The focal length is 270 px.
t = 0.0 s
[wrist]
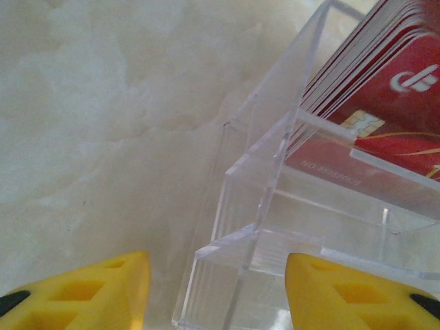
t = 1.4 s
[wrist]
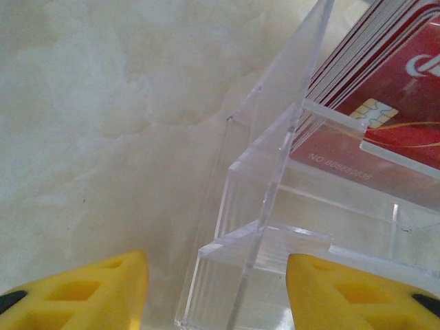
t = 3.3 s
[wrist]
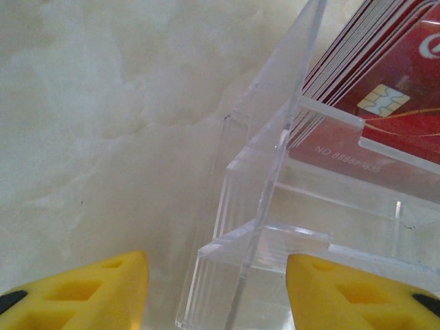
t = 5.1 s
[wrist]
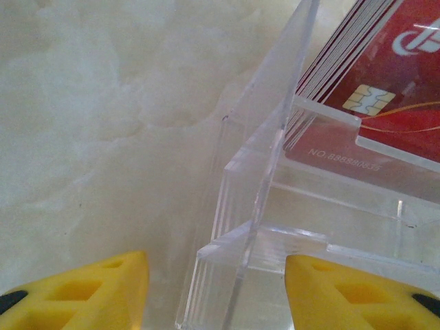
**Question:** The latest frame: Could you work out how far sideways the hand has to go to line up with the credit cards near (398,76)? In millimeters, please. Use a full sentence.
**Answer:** Seen from the wrist camera, the credit cards near (398,76) are offset from the fingertips by 48 millimetres to the right.

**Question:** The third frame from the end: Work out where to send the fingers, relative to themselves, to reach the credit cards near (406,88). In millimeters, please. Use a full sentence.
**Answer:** Your fingertips get to the credit cards near (406,88) if you move the hand 47 millimetres to the right, 60 millimetres up and 1 millimetre forward.

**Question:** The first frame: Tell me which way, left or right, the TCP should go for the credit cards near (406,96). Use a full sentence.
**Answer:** Measured against the claw, the credit cards near (406,96) lie right.

